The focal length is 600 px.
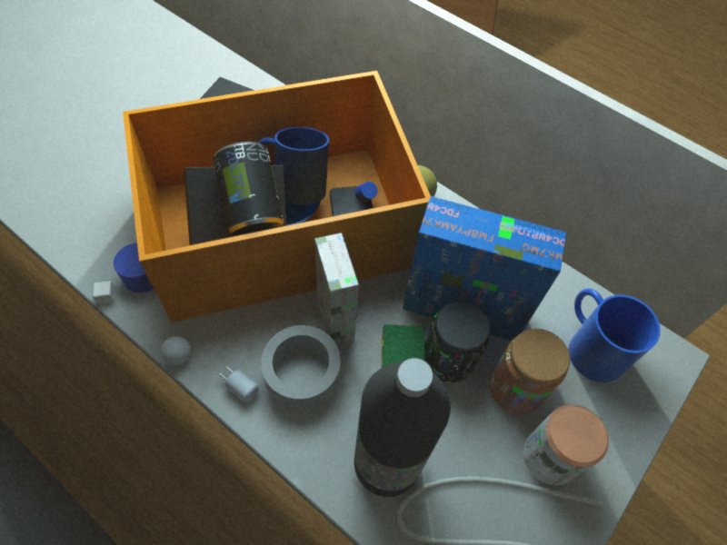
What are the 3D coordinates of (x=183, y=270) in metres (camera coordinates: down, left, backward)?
(-0.003, 0.232, -0.773)

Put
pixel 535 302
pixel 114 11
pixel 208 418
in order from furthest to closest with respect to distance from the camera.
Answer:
pixel 208 418 → pixel 114 11 → pixel 535 302

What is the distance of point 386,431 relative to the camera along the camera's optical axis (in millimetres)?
559

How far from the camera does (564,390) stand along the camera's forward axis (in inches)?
33.41

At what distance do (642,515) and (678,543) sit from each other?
4.08 inches

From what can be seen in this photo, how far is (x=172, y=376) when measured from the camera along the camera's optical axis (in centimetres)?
83.6

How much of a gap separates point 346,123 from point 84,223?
1.482ft

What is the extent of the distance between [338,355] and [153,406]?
1.05 metres

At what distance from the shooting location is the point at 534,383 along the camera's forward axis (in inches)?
28.94

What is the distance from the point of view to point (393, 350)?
0.83 meters

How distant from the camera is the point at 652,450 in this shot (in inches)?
31.86

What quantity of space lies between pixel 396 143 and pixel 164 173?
0.38 m

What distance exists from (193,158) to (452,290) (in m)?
0.47

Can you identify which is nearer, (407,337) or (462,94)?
(407,337)

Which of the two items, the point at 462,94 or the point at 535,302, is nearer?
the point at 535,302

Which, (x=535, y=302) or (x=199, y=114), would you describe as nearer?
(x=535, y=302)

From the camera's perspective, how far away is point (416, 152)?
4.444 ft

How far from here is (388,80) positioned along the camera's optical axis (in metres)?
1.26

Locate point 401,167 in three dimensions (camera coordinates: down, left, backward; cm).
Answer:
(-15.5, -5.6, -88.3)

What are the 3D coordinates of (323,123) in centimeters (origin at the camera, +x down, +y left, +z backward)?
(-24.2, 6.6, -97.8)

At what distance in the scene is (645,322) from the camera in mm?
815

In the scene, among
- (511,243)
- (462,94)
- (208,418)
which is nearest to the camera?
(511,243)

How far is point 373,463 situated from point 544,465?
23.1 centimetres
